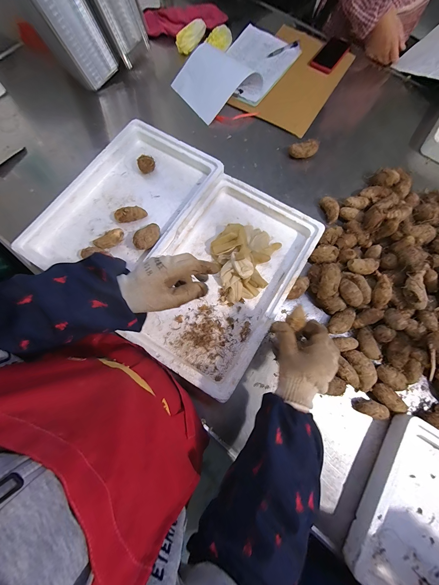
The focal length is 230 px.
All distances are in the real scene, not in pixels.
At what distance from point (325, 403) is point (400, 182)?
0.596 metres

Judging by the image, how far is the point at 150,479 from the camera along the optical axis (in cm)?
21.1

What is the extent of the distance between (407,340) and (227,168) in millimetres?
618

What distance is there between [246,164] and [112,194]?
0.377 metres

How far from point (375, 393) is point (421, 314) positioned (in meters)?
0.197

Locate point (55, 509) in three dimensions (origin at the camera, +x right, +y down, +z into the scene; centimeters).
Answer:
(-10.4, 13.8, 14.7)

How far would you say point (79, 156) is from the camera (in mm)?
650

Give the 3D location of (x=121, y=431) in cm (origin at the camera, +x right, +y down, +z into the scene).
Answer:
(-9.3, 13.2, 21.7)

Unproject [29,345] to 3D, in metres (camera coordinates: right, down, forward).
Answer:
(-0.243, 0.068, 0.294)

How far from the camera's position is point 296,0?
3.463ft

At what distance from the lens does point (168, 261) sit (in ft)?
1.045

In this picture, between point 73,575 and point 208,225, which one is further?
point 208,225

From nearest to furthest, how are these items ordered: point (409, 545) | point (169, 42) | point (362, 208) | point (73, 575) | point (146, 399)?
point (73, 575), point (146, 399), point (409, 545), point (362, 208), point (169, 42)

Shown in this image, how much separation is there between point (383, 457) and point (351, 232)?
0.490m

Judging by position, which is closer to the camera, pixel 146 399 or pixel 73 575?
pixel 73 575

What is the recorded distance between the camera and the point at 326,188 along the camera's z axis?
2.102 feet

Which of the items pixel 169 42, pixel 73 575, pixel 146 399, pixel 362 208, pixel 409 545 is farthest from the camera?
pixel 169 42

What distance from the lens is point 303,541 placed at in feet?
0.873

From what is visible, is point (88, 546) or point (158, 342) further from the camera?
point (158, 342)

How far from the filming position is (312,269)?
0.546 metres

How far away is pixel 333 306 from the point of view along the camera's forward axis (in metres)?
0.519

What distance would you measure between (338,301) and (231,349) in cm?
26.1

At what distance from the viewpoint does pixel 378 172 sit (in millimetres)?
610
